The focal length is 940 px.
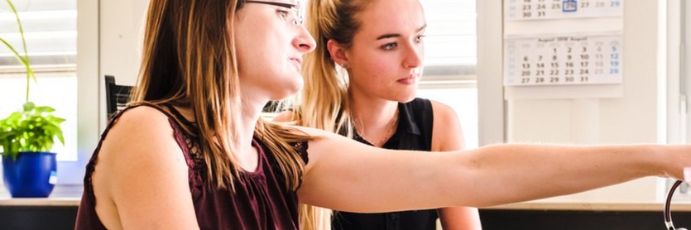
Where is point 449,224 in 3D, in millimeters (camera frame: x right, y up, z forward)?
(220, -232, 1983)

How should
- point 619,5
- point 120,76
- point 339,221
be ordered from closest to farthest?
point 339,221, point 619,5, point 120,76

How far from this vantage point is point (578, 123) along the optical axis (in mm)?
2765

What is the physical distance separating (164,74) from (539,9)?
5.79 feet

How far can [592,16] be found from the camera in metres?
2.72

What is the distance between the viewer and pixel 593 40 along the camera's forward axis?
8.94ft

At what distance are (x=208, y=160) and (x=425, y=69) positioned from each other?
1.99 m

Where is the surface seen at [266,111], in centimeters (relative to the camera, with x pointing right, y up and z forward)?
(-19, 1, 229)

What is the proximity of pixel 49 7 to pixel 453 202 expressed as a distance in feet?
8.02

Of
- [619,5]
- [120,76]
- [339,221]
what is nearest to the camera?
[339,221]

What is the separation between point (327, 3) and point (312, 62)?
0.13m

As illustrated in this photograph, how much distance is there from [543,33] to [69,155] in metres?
1.73

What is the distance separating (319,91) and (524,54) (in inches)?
41.6

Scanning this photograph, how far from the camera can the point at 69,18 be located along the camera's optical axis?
3364 mm

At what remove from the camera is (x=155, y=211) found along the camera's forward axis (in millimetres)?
1054

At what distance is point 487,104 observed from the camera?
9.70 feet

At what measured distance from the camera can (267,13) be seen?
127 cm

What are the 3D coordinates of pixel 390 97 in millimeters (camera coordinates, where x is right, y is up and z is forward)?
(91, 36, 1904)

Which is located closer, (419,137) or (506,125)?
(419,137)

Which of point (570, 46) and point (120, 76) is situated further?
point (120, 76)

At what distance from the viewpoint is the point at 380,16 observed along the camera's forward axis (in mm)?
1905

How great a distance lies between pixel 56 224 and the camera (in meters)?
3.04

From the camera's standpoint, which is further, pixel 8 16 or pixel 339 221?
pixel 8 16
